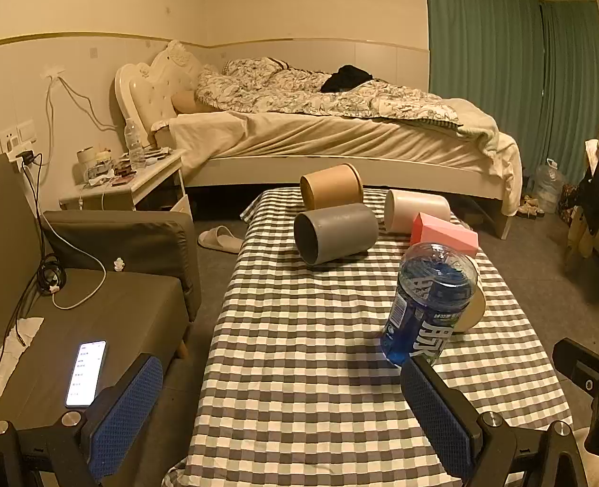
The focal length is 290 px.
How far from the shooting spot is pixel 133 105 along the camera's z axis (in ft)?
3.85

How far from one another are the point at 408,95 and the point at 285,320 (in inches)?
71.25

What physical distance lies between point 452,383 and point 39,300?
38.64 inches

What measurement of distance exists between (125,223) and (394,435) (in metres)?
0.77

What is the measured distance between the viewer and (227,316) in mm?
316

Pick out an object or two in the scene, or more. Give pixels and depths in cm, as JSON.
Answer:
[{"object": "cup", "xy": [474, 313], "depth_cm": 26.8}, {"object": "bed", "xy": [339, 140], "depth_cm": 129.7}, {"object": "jar", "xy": [430, 306], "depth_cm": 20.7}, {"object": "lit phone", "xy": [86, 372], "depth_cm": 42.2}]

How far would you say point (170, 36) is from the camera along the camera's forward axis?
1568 millimetres

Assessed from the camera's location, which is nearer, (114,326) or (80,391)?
(80,391)

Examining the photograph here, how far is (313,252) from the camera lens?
0.39 meters

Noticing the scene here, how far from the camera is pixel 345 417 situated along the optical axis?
213mm

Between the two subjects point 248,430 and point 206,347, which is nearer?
point 248,430

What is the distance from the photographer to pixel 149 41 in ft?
4.41

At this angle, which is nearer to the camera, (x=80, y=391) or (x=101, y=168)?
(x=80, y=391)

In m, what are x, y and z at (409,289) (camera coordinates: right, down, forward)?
(0.088, 0.035, 0.219)

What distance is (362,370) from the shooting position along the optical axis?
256 millimetres

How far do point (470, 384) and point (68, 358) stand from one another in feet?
2.36

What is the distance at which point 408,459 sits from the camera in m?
0.17

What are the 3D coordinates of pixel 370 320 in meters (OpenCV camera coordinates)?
(0.080, 0.085, 0.311)
